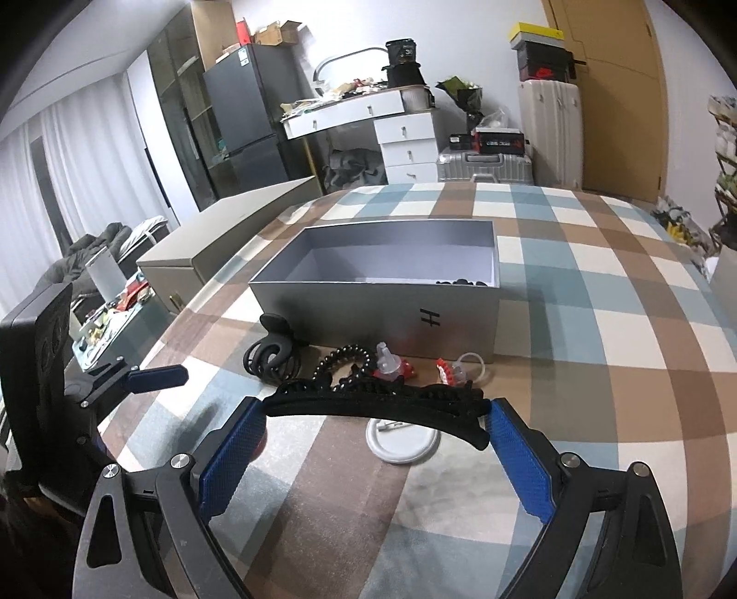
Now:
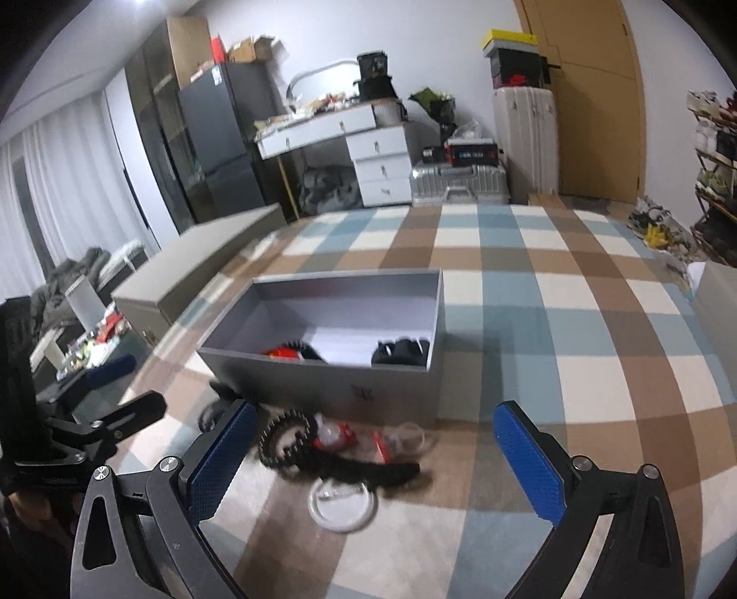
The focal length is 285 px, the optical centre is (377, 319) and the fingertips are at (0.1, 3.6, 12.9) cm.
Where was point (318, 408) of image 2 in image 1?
[377, 340]
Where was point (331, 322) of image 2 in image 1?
[382, 270]
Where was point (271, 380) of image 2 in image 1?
[330, 309]
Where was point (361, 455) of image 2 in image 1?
[420, 386]
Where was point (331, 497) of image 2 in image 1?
[391, 427]
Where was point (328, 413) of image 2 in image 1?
[388, 344]
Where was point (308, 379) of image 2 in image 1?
[372, 304]
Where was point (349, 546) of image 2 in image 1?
[411, 479]
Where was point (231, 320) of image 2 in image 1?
[284, 260]
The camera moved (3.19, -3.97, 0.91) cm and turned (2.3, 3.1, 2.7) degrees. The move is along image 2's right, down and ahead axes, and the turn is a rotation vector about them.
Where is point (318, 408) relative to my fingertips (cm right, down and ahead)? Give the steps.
Match in image 1: (377, 340)
Lens distortion: too large to triangulate
Depth by eye ≈ 19.6 cm
Right of the camera ≈ -4.2 cm
Down from the camera ≈ 6.4 cm
From the fingertips = (right, down, depth) − fingertips = (-4.2, 6.4, 19.6) − (0.1, 3.6, 12.9) = (-4.3, 2.8, 6.7) cm
Between the fingers? no
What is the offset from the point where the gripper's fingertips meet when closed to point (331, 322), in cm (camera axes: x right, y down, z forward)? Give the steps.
Match in image 1: (382, 270)
Lens distortion: small
Corrected for the turn = (382, 270) rotated by (-2.3, -3.1, -2.7) degrees = (365, 282)
Shift in y = 282 − 322 = -40 px
Pixels from centre = 282 − 319 = -37 px
Depth = (focal length × move down − pixels from centre × move ahead) / shift = (285 × (-3.97) − (-37) × 0.91) / (-40) = (-1131.45 − (-33.67)) / (-40) = -1097.78 / (-40) = 27.4 cm
Right of the camera = (x − centre x) × depth / focal length = (331 − 377) × 27.4 / 285 = -4.4 cm
Down from the camera = (y − centre y) × depth / focal length = (322 − 319) × 27.4 / 285 = 0.3 cm
From the fingertips = (right, down, depth) − fingertips = (-4.4, 0.3, 27.4) − (0.1, 3.6, 12.9) = (-4.5, -3.3, 14.5) cm
Between the fingers? no
